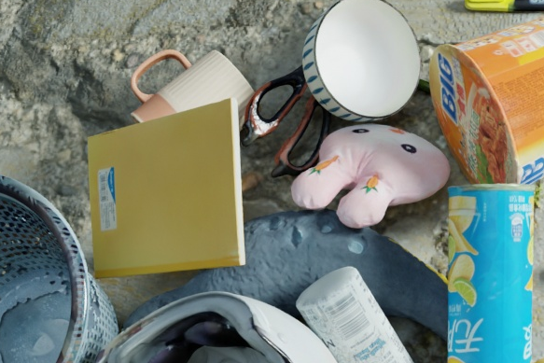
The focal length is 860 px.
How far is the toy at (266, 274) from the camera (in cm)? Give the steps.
Endpoints: (126, 319), (447, 331)
Physical span ~ 29.2 cm
Apparent span = sqrt((447 - 126)**2 + (331 - 319)**2) = 321 px
Depth = focal length * physical span / apparent span = 860 * 29.2 / 321 = 78.2 cm
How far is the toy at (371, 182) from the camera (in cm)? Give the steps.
Endpoints: (292, 181), (447, 181)
Physical span ~ 14.0 cm
Apparent span = 447 - 292 = 155 px
Depth = focal length * physical span / apparent span = 860 * 14.0 / 155 = 77.7 cm
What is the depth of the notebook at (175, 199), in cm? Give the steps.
Endpoints: (166, 116), (166, 273)
Physical span ~ 14.5 cm
Apparent span = 273 - 116 = 157 px
Depth = focal length * physical span / apparent span = 860 * 14.5 / 157 = 79.4 cm
